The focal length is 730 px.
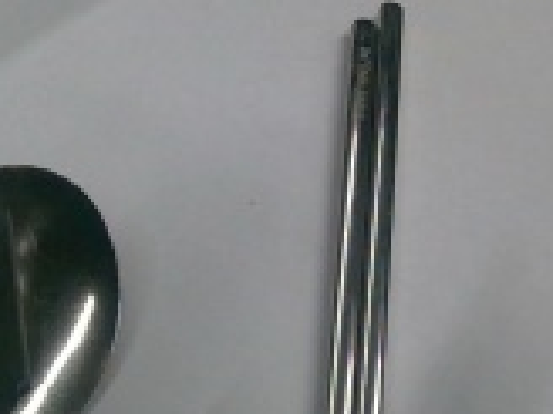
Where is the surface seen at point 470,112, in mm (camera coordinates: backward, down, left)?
(-195, -25, -52)

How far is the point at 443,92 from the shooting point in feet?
0.652

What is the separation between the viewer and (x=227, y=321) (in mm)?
150

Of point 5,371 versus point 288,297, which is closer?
point 5,371

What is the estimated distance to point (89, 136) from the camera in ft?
0.575

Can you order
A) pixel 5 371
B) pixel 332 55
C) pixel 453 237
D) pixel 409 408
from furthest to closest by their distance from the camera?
pixel 332 55
pixel 453 237
pixel 409 408
pixel 5 371

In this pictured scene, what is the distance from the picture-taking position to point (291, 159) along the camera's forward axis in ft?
0.585

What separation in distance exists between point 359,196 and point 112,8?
8.9cm

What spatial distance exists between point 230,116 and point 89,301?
6.6cm

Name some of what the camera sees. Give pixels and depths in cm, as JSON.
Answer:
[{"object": "metal chopsticks", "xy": [355, 291], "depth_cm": 15.6}]

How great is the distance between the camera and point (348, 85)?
0.643ft

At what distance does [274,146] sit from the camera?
0.180 metres

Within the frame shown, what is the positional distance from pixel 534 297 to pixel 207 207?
0.250ft

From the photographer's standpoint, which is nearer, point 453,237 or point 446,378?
point 446,378

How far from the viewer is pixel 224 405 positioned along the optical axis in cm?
14.0

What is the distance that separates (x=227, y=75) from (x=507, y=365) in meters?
0.100

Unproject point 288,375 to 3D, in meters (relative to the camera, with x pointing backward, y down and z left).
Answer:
(-0.145, 0.033, -0.002)

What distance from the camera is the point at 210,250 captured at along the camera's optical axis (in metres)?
0.160
